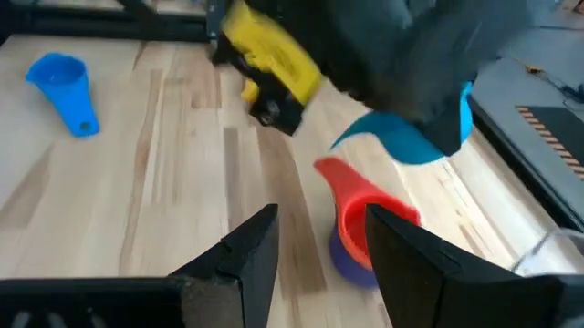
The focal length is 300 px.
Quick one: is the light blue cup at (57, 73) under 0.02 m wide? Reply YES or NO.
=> NO
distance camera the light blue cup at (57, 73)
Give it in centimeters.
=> ~38 cm
